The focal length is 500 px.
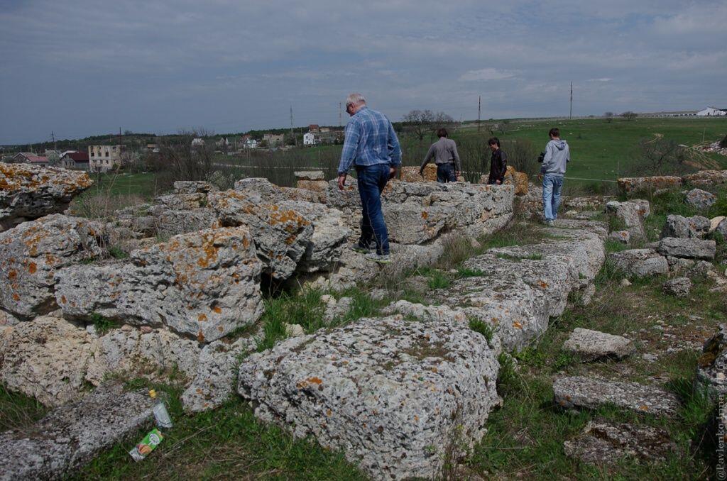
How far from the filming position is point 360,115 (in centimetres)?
545

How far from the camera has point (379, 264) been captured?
5.48 m

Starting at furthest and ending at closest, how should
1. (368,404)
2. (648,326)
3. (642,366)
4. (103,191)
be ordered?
1. (103,191)
2. (648,326)
3. (642,366)
4. (368,404)

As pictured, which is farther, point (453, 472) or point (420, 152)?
point (420, 152)

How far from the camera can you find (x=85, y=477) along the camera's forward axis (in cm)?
289

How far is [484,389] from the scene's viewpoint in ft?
10.4

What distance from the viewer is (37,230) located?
13.9 feet

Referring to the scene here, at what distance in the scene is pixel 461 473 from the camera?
2.81 m

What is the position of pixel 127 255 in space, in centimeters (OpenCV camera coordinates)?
(-227, 14, 479)

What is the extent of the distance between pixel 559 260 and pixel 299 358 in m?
3.66

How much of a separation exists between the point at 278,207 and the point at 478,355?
2119 mm

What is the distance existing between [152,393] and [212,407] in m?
0.49

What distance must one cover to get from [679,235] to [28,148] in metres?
27.3

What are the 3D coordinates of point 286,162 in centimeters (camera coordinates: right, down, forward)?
(-325, -328, 2097)

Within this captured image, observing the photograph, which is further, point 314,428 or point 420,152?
point 420,152

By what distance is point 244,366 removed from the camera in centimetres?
323

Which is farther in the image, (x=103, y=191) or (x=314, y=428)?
(x=103, y=191)

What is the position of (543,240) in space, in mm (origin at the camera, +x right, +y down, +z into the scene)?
(2481, 5, 6848)

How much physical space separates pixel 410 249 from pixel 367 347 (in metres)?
2.92

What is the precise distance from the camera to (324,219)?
522 cm

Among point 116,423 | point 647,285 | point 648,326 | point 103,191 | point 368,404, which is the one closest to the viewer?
point 368,404

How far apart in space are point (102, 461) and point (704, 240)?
8099mm

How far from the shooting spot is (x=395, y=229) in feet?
20.4
